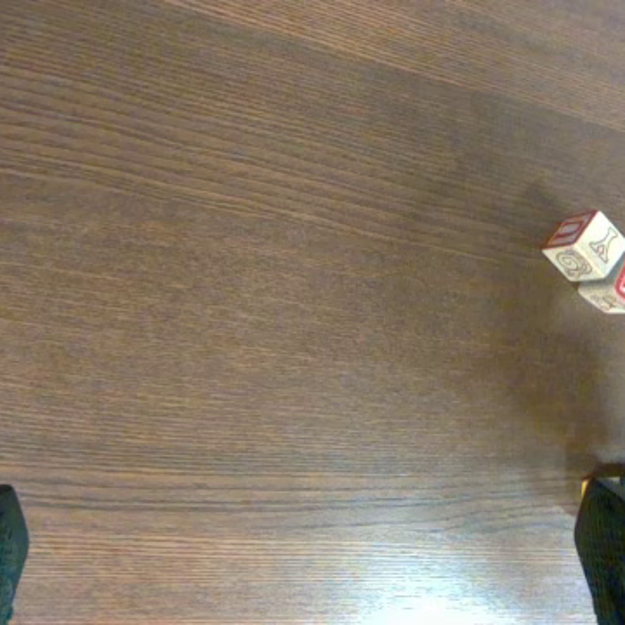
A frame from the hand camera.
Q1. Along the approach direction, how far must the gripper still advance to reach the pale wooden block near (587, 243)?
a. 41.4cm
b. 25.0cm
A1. b. 25.0cm

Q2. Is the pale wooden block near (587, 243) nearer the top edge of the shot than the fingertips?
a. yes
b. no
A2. a. yes

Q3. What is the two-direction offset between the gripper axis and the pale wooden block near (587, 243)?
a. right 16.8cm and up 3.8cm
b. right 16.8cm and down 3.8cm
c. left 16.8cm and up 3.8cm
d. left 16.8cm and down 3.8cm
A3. b. right 16.8cm and down 3.8cm

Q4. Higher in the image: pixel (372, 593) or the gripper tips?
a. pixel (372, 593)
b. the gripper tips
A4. b. the gripper tips

